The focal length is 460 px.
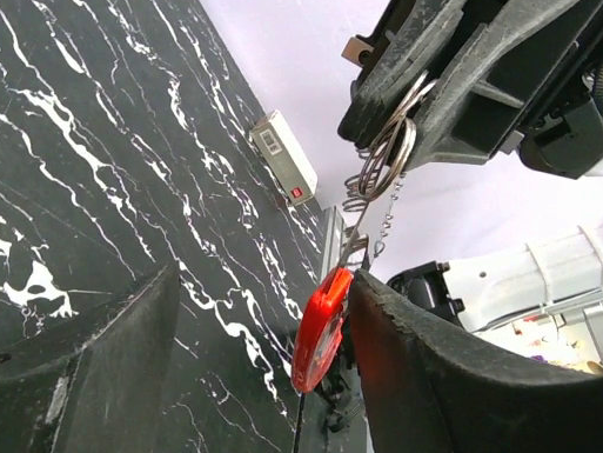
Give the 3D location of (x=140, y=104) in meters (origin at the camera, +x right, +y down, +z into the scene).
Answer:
(-0.133, -0.101, 0.370)

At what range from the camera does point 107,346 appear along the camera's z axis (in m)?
0.081

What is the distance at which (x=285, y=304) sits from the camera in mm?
474

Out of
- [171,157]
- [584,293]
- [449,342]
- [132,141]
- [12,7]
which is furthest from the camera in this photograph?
[584,293]

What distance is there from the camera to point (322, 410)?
0.458 metres

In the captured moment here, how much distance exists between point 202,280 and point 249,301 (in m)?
0.067

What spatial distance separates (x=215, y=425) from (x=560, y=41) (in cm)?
27.9

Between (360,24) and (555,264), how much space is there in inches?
15.62

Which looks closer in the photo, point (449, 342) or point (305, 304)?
point (449, 342)

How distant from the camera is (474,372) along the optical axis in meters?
0.068

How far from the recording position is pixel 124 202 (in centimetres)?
30.3

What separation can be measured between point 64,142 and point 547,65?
0.255m

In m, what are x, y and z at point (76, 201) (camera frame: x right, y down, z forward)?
(-0.134, -0.015, 0.264)

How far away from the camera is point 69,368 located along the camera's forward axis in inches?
2.65

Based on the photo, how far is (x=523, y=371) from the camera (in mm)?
70

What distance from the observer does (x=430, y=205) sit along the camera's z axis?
2.543 ft

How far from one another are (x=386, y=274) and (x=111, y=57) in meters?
0.619

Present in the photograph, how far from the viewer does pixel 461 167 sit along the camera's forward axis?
73.9 cm

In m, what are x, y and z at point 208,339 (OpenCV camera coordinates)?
(-0.068, 0.082, 0.331)

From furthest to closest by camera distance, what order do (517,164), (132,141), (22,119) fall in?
(517,164), (132,141), (22,119)
